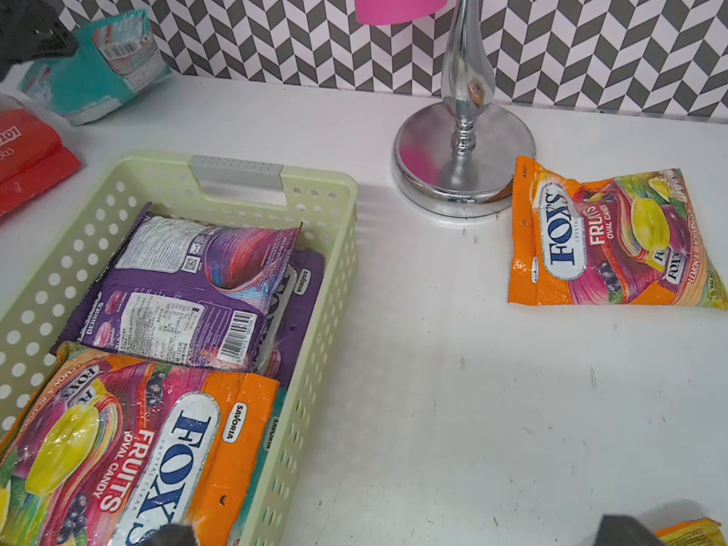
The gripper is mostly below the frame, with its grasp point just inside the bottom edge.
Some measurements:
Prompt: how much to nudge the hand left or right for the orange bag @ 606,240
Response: 8 inches to the right.

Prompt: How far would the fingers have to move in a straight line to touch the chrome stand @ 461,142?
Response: 16 inches.

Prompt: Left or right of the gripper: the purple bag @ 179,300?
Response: Left.

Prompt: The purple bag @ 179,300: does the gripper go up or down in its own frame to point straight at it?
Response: Down.

